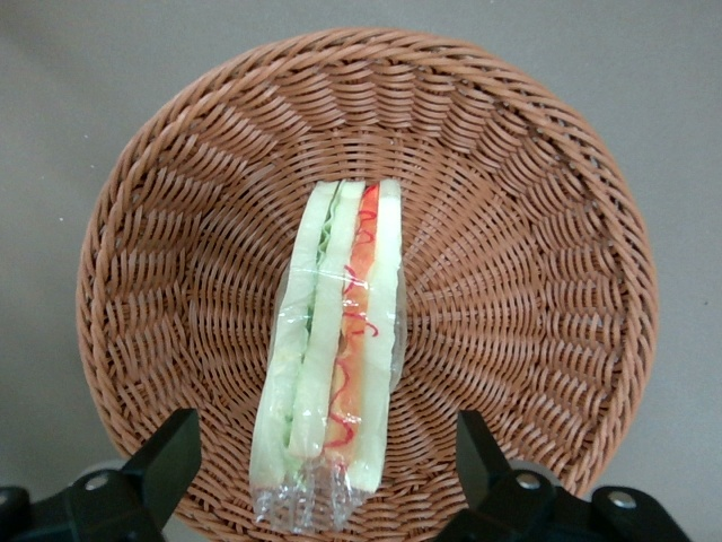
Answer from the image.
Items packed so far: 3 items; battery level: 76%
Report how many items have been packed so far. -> So far, 3 items have been packed.
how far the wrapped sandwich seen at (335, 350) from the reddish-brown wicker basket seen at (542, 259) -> The distance is about 147 mm.
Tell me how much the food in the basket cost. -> I can't tell its price from the photo.
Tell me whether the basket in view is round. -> Yes, it is round.
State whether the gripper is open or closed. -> The gripper is open, with its two fingers well apart.
